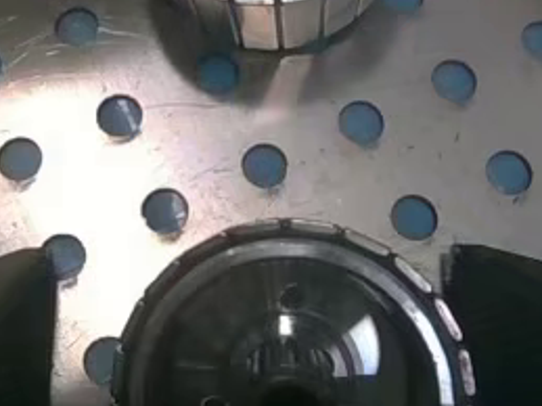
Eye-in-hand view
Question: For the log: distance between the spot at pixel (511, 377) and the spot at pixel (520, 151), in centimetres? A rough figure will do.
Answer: 3 cm

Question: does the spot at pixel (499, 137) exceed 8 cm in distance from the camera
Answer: Yes

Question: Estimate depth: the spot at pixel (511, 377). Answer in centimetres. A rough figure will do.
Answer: 10 cm

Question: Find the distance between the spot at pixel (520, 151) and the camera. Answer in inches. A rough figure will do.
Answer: 5 in

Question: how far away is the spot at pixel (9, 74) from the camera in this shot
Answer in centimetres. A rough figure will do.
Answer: 11 cm

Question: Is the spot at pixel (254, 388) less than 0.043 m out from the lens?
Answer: No

